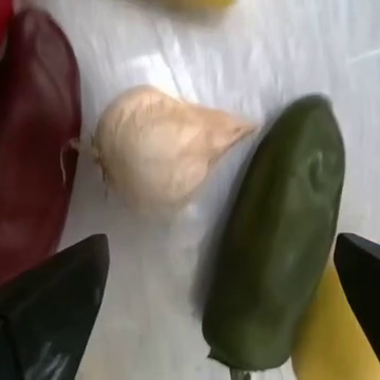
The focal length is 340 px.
How far forward until the jaws are level with the green pepper at (277, 243)? -> 3.4 cm.
How big is the sideways gap from the hand to the green pepper at (277, 243), and which way? -> Right: 2.7 cm.
